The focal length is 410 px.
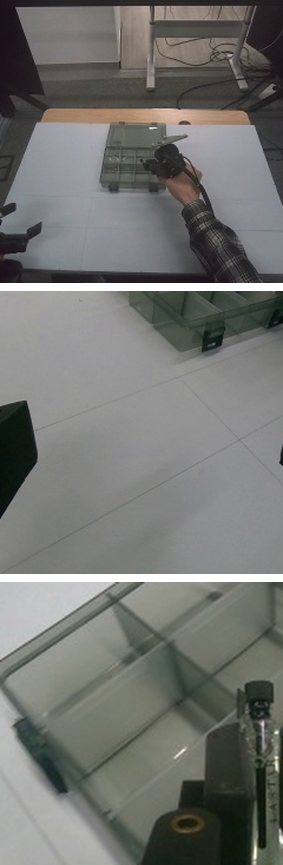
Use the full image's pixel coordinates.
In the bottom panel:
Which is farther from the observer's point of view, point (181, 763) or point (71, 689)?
point (71, 689)

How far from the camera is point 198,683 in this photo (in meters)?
0.177

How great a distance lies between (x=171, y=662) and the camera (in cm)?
18.6

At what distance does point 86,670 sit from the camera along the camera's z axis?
0.743ft

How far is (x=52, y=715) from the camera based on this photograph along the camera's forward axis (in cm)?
22.7

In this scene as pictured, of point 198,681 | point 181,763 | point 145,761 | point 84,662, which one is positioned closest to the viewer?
point 181,763

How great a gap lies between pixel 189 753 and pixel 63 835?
7.9cm

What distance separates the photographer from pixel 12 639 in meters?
0.270

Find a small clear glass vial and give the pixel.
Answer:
(261, 769)

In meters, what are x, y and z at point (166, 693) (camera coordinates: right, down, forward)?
(0.012, -0.014, 0.198)

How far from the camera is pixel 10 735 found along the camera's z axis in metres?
0.231

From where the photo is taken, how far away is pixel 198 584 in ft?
0.810

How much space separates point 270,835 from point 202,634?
122 millimetres

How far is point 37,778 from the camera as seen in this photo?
211 millimetres

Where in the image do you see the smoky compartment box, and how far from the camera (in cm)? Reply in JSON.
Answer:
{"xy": [135, 683], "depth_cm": 18.2}

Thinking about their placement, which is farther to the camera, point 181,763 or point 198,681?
point 198,681

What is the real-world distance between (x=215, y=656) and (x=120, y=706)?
0.183 ft

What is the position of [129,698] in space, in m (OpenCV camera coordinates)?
(-0.004, -0.011, 0.186)

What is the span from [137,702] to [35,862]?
0.270 feet
